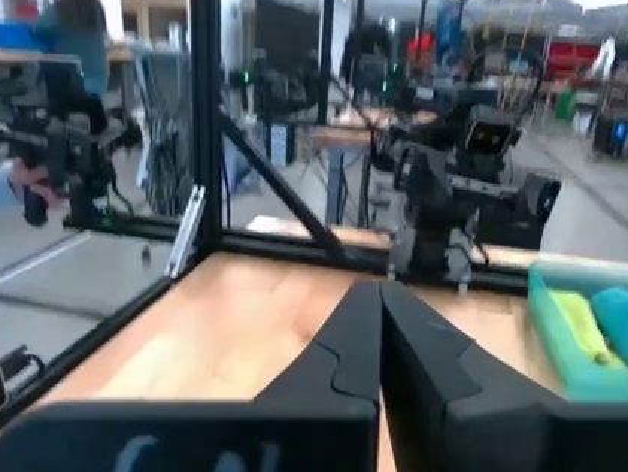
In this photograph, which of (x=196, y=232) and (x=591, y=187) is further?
(x=591, y=187)

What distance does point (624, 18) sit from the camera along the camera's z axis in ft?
16.095

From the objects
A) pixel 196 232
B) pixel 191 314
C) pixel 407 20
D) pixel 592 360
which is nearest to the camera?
pixel 592 360

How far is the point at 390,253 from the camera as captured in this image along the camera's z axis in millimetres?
799

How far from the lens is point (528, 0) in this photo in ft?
16.056

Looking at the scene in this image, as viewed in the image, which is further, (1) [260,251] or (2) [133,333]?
(1) [260,251]

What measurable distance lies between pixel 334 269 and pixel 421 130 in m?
0.257

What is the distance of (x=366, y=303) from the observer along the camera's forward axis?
9.0 centimetres

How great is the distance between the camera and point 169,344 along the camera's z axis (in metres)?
0.564

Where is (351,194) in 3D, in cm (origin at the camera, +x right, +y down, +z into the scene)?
(18.0, -19.7, 231.7)

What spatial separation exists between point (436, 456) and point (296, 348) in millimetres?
512

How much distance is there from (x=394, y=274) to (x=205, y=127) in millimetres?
364

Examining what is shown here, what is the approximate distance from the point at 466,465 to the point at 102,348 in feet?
1.856

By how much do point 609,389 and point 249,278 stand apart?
47.6 centimetres

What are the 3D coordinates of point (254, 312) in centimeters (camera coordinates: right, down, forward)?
(-7.7, 10.0, 63.7)

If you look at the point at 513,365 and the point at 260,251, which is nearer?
the point at 513,365

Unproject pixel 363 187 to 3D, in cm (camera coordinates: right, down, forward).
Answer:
(23.4, -22.9, 228.1)

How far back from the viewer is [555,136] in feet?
18.008

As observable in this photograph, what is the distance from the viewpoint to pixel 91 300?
7.390 ft

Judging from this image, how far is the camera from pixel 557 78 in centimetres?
522.5

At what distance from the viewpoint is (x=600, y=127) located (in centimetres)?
533.1

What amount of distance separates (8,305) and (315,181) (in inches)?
58.74

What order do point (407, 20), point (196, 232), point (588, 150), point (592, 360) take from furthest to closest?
point (588, 150)
point (407, 20)
point (196, 232)
point (592, 360)
